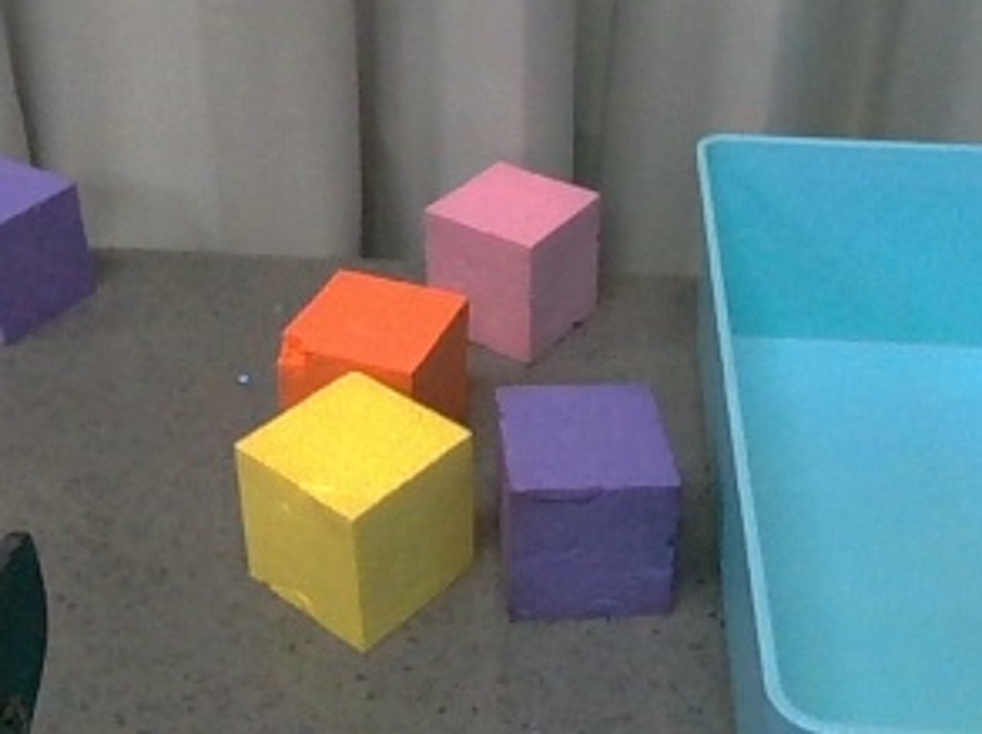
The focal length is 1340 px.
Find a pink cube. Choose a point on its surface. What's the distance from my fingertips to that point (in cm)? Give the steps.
Where the fingertips would meet: pixel (562, 571), depth ≈ 10.0 cm
Pink cube: pixel (511, 239), depth ≈ 59.7 cm
Forward = object depth − fingertip depth = 59.7 − 10.0 = 49.7 cm
Right of the fingertips ≈ 1.6 cm
Down from the fingertips ≈ -3.6 cm
Straight-line distance = √(forward² + right² + down²) = √(49.7² + 1.6² + (-3.6)²) = 49.9 cm
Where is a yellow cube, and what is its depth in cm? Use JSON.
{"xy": [356, 480], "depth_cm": 44.6}
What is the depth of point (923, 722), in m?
0.43
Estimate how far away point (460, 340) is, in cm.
54.5
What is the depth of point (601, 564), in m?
0.46
